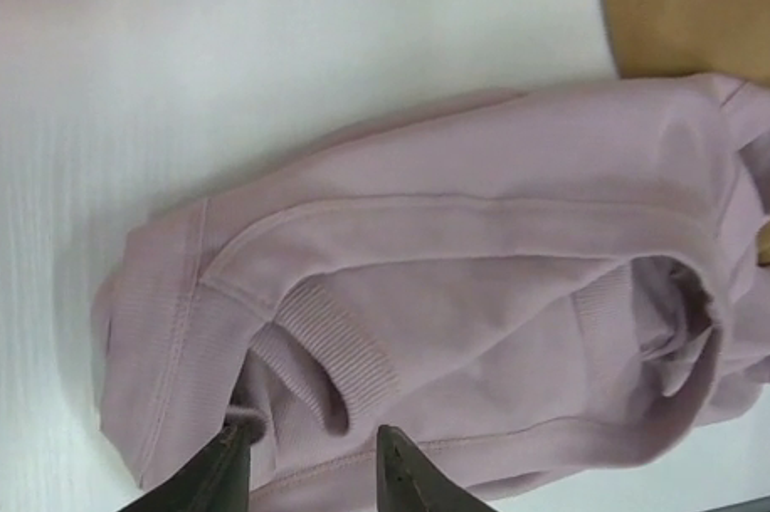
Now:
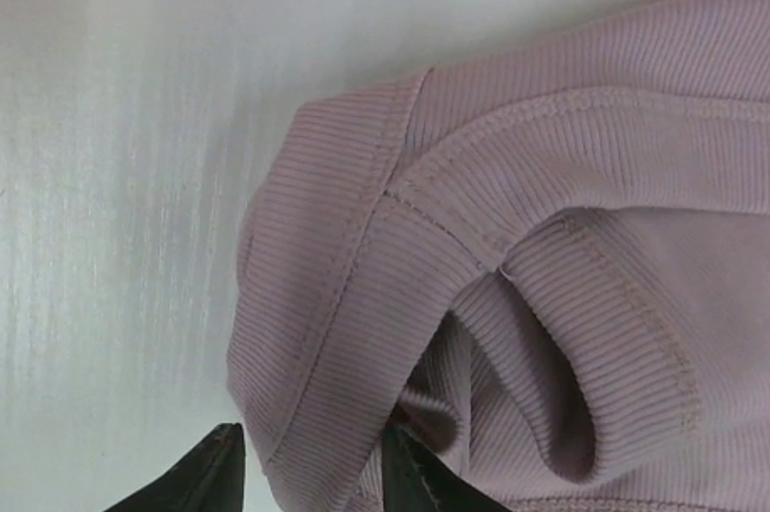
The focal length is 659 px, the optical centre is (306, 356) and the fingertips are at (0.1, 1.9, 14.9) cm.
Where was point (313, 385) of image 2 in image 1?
[169, 416]
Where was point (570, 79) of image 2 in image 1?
[295, 199]
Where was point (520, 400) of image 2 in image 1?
[300, 396]
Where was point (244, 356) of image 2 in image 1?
[118, 404]
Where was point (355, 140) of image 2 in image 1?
[171, 252]
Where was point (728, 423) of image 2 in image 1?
[418, 385]
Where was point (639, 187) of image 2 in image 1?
[344, 257]
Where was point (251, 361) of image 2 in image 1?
[124, 407]
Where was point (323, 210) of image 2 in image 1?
[159, 300]
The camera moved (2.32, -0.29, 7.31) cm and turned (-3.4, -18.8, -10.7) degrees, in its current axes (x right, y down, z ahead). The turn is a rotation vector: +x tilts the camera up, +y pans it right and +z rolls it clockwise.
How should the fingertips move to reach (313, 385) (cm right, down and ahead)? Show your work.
Same point in image 1: (169, 416)
Lens distortion: small
Corrected for the turn = (169, 416) rotated by (3.4, 18.8, 10.7) degrees = (382, 370)
Shift in x = 382 − 313 = 69 px
Pixels from centre = 382 − 306 = 76 px
Depth = (focal length × move right − pixels from centre × move ahead) / shift = (659 × 2.32 − 76 × 7.31) / 69 = (1528.88 − 555.56) / 69 = 973.32 / 69 = 14.1 cm
Right of the camera = (x − centre x) × depth / focal length = (313 − 306) × 14.1 / 659 = 0.1 cm
Down from the camera = (y − centre y) × depth / focal length = (385 − 356) × 14.1 / 659 = 0.6 cm
From the fingertips = (right, down, depth) − fingertips = (0.1, 0.6, 14.1) − (0.1, 1.9, 14.9) = (0.0, -1.3, -0.8) cm
Is that point where the fingertips would close? maybe
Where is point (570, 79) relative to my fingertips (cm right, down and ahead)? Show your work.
Same point in image 1: (295, 199)
Lens distortion: small
Corrected for the turn = (295, 199) rotated by (3.4, 18.8, 10.7) degrees = (555, 168)
Shift in y = 168 − 79 = 89 px
Pixels from centre = 168 − 356 = -188 px
Depth = (focal length × move down − pixels from centre × move ahead) / shift = (659 × (-0.29) − (-188) × 7.31) / 89 = (-191.11 − (-1374.28)) / 89 = 1183.17 / 89 = 13.3 cm
Right of the camera = (x − centre x) × depth / focal length = (570 − 306) × 13.3 / 659 = 5.3 cm
Down from the camera = (y − centre y) × depth / focal length = (79 − 356) × 13.3 / 659 = -5.6 cm
From the fingertips = (right, down, depth) − fingertips = (5.3, -5.6, 13.3) − (0.1, 1.9, 14.9) = (5.2, -7.5, -1.6) cm
Is that point where the fingertips would close? no
